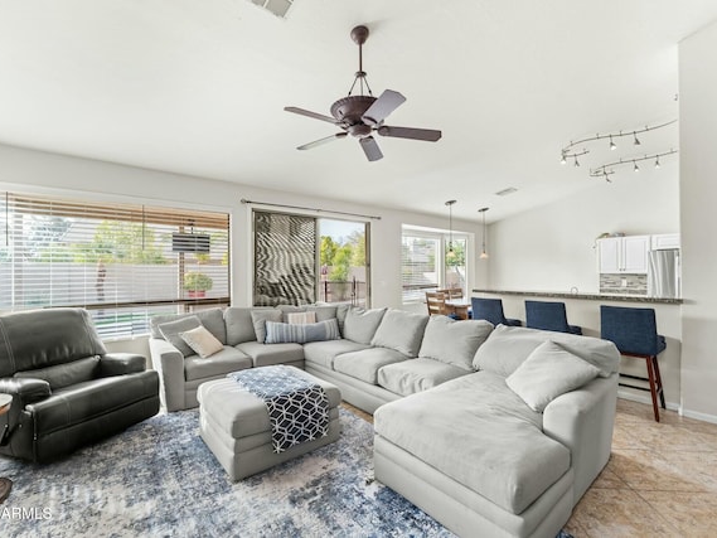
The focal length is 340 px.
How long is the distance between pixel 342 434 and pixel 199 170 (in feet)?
11.6

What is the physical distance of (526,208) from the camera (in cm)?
769

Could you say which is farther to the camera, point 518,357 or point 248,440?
point 518,357

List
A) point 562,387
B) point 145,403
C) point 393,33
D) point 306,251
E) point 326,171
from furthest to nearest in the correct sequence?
point 306,251 → point 326,171 → point 145,403 → point 393,33 → point 562,387

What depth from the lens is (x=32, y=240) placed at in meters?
3.60

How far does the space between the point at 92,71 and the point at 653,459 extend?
4.76m

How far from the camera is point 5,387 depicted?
7.62 feet

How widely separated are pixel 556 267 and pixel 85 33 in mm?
8086

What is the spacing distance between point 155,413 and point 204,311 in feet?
4.53

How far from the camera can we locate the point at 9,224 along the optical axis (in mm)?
3483

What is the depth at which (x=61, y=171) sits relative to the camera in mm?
3671

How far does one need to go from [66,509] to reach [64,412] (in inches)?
27.0

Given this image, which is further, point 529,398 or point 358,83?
point 358,83

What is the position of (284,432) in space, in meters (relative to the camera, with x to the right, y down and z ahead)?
(-0.47, 1.05, 2.21)

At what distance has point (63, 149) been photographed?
3.56 meters

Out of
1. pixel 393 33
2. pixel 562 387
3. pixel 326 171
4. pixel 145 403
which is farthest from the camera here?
pixel 326 171

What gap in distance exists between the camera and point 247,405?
219cm

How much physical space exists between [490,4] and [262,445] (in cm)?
323

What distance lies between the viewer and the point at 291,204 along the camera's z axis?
5.36 metres

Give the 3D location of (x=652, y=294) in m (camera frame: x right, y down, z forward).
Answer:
(4.87, 0.42, 5.63)

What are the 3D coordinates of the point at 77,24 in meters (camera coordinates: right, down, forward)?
(-1.72, -1.50, 2.14)

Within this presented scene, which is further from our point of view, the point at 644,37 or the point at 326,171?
the point at 326,171

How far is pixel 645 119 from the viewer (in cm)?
410
